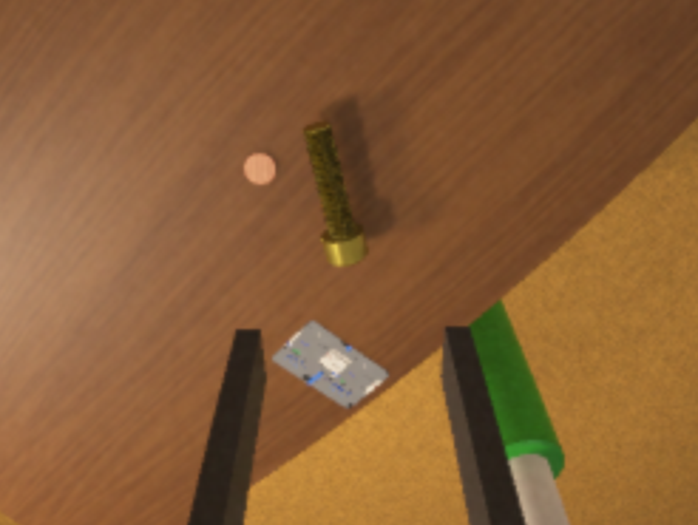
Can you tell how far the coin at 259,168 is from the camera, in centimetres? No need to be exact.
I'd say 41 centimetres.

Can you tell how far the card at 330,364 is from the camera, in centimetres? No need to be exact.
I'd say 49 centimetres.

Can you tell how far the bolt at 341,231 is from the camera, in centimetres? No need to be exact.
I'd say 41 centimetres.

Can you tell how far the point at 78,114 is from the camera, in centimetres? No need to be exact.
I'd say 39 centimetres.

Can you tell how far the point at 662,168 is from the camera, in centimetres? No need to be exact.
I'd say 110 centimetres.

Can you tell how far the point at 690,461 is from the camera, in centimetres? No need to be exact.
I'd say 155 centimetres.

